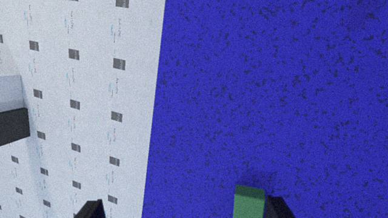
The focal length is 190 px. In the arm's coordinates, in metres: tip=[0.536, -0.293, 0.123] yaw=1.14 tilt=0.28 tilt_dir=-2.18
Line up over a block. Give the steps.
Block: at (249, 202)
Going straight down, the gripper lands at: (214, 142)
Offset right in the picture ≈ 0.031 m
Offset up in the picture ≈ -0.046 m
Picture right, in the arm's axes = (cos(yaw), sin(yaw)) = (cos(1.14), sin(1.14)) = (0.418, 0.909)
Picture up, in the arm's axes = (-sin(yaw), cos(yaw)) = (-0.909, 0.418)
Move = offset right · picture right + offset up · picture up = 0.031 · (0.418, 0.909) + (-0.046) · (-0.909, 0.418) = (0.055, 0.009) m
Target = tip + move = (0.536, -0.293) + (0.055, 0.009) = (0.591, -0.284) m
Distance to move = √(0.055² + 0.009²) = 0.056 m
Lined up before moving (within 0.02 m)? 0.056 ≥ 0.02, so no
